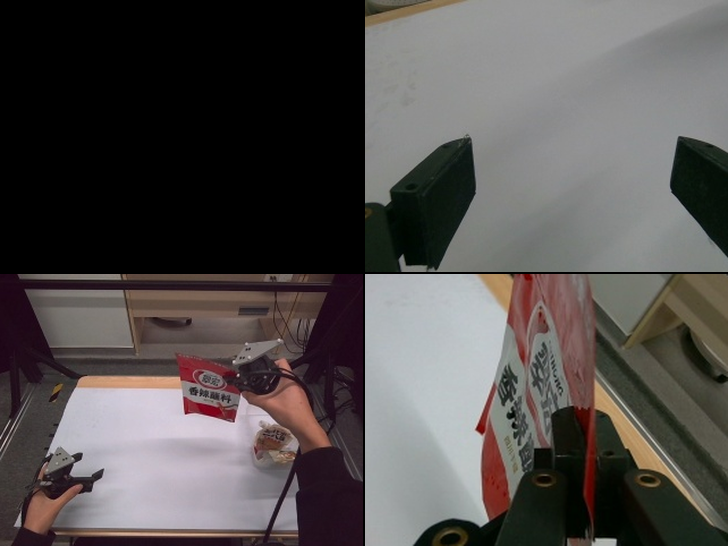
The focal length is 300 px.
From this vantage point, how far off is the spot at pixel x=705, y=391?
From where the picture was taken, the spot at pixel x=705, y=391 is about 1.64 m away.
If I'm looking through this camera, how far away is the spot at pixel x=705, y=284?
The depth at the spot at pixel x=705, y=284 is 1.22 m.
So how far away from us is the spot at pixel x=634, y=511 in this picture?
From the lens, the spot at pixel x=634, y=511 is about 0.06 m away.
Depth estimate for the spot at pixel x=699, y=428, please.
From the lens, the spot at pixel x=699, y=428 is about 1.46 m away.
Depth to the spot at pixel x=720, y=376, please.
The spot at pixel x=720, y=376 lies at roughly 1.73 m from the camera.
